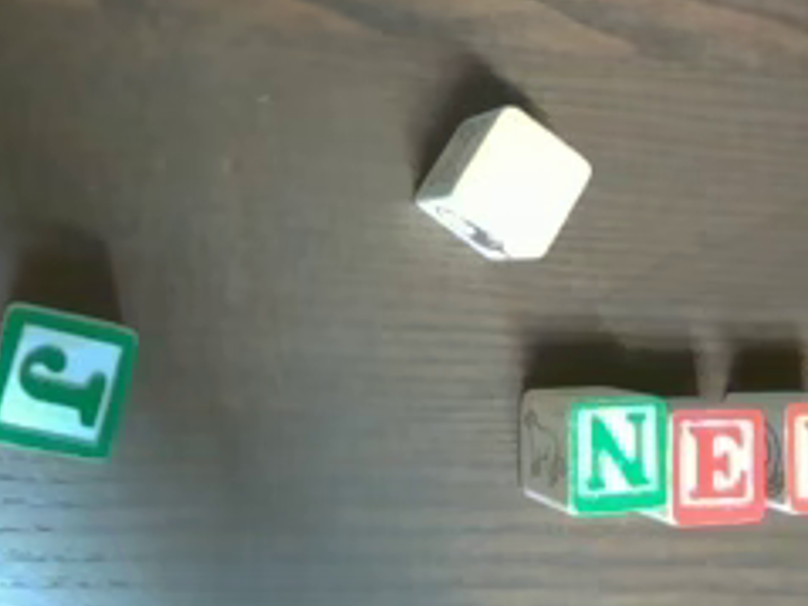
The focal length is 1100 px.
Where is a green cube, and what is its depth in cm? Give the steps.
Position in the image: (62, 363)
Edge pixels: (42, 449), (75, 314)
Size in pixels = sqrt((75 - 42)**2 + (449 - 314)**2) = 139 px
Actual size ~ 3.1 cm
Distance = focal length * actual size / size in pixels = 1100 * 3.1 / 139 = 24.5 cm
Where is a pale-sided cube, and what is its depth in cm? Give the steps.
Position in the image: (505, 181)
Edge pixels: (447, 145), (563, 222)
Size in pixels = sqrt((563 - 447)**2 + (222 - 145)**2) = 139 px
Actual size ~ 3.7 cm
Distance = focal length * actual size / size in pixels = 1100 * 3.7 / 139 = 29.3 cm
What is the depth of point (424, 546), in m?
0.30
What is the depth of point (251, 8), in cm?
30.2
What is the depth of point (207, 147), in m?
0.29
